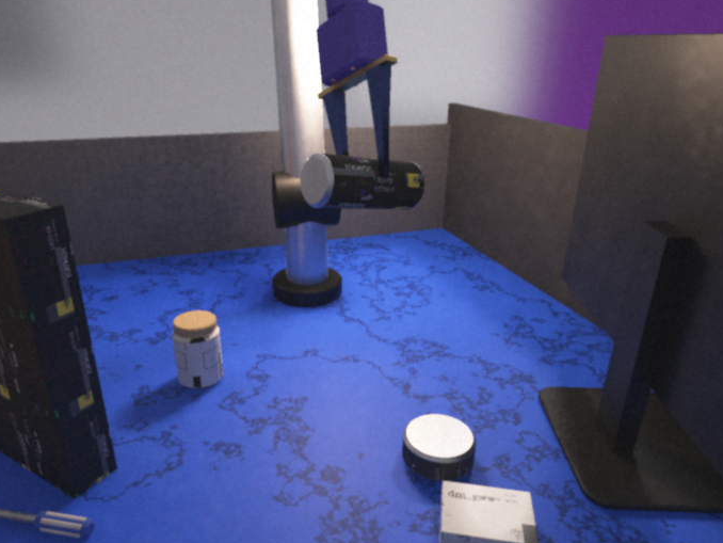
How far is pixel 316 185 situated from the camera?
0.54 meters

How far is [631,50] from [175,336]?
0.70 meters

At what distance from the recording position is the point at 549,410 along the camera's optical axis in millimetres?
740

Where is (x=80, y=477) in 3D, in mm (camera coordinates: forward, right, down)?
(586, -304, 223)

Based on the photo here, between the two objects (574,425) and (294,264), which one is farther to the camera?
(294,264)

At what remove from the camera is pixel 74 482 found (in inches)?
22.83

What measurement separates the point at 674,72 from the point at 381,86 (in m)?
0.32

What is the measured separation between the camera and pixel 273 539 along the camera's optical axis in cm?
54.6

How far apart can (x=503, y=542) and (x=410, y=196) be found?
1.162 feet

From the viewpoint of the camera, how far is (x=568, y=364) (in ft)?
2.84

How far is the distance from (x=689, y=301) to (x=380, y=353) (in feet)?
1.47

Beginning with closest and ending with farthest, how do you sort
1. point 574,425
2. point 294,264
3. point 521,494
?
point 521,494 → point 574,425 → point 294,264

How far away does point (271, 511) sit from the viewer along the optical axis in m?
0.58

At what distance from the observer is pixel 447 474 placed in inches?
24.32

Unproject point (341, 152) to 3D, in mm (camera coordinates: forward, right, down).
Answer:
(607, -22, -130)

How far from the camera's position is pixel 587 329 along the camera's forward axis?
0.98 m

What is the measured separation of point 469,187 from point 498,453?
791 mm

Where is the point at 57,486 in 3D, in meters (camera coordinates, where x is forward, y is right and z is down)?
(0.598, -0.337, 0.238)

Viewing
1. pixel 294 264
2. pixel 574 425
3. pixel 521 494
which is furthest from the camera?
pixel 294 264

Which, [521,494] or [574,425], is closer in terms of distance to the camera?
[521,494]

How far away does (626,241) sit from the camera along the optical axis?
70.6cm

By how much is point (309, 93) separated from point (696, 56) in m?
0.58
